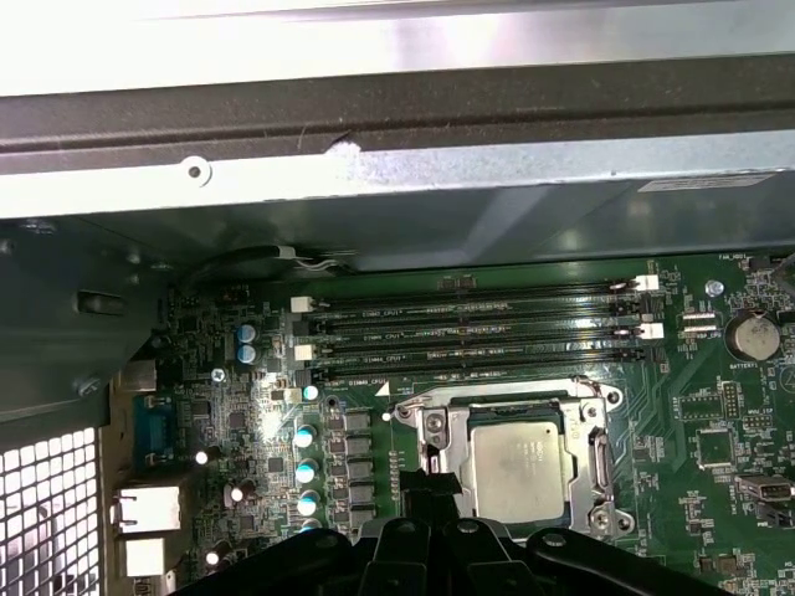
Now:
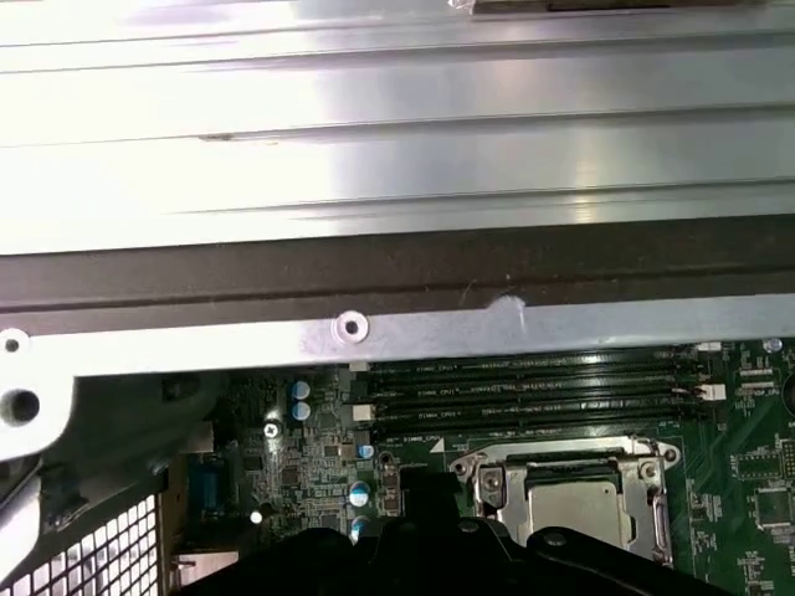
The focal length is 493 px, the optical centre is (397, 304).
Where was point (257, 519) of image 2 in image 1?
[203, 459]
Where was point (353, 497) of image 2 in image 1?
[298, 438]
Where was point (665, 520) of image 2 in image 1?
[606, 460]
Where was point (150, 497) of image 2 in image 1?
[89, 429]
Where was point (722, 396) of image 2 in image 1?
[660, 335]
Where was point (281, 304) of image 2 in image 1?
[128, 151]
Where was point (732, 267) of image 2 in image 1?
[561, 112]
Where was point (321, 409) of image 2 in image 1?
[268, 354]
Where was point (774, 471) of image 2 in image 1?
[715, 412]
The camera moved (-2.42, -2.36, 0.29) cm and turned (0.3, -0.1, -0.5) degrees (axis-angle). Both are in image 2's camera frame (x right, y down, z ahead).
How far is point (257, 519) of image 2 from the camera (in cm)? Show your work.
Same point in image 1: (203, 459)
Lens distortion: small
With the camera's turn undone = (203, 459) rotated by (-0.3, 0.1, 0.5) degrees = (202, 460)
Shift in y = 460 - 519 = -59 px
Pixels from centre = 460 - 304 = 156 px
Depth = (focal length * move down - pixels from centre * move ahead) / shift = (493 * (-2.36) - 156 * 0.29) / (-59) = (-1163.48 - 45.24) / (-59) = -1208.72 / (-59) = 20.5 cm
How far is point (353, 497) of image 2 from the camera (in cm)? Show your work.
Same point in image 1: (298, 438)
Lens distortion: small
With the camera's turn undone = (298, 438) rotated by (-0.3, 0.1, 0.5) degrees = (298, 440)
Shift in y = 440 - 497 = -57 px
Pixels from centre = 440 - 304 = 136 px
Depth = (focal length * move down - pixels from centre * move ahead) / shift = (493 * (-2.36) - 136 * 0.29) / (-57) = (-1163.48 - 39.44) / (-57) = -1202.92 / (-57) = 21.1 cm
